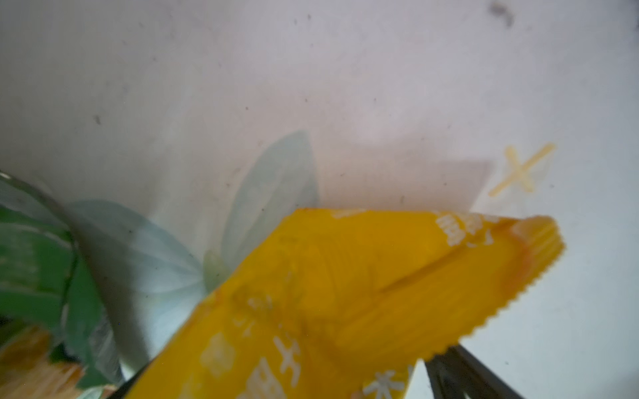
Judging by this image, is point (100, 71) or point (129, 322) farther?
point (129, 322)

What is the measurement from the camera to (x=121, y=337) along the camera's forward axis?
11.0 cm

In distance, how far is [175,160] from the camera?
0.278 feet

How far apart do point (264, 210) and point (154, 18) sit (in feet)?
0.225

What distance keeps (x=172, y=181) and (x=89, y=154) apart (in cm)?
3.3

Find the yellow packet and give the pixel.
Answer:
(345,293)

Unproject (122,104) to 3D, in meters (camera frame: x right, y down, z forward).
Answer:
(-0.068, -0.036, 0.080)

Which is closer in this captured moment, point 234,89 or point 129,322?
point 234,89

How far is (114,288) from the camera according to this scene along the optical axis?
102 mm

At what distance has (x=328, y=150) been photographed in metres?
0.081

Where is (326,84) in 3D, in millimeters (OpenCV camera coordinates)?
(5, -40, 75)

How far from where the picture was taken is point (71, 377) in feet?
0.218

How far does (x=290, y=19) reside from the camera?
0.071 meters

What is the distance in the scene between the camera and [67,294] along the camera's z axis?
0.223ft

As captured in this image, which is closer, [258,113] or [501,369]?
[258,113]

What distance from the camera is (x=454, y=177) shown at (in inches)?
3.19

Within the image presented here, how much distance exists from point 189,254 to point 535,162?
5.35 inches
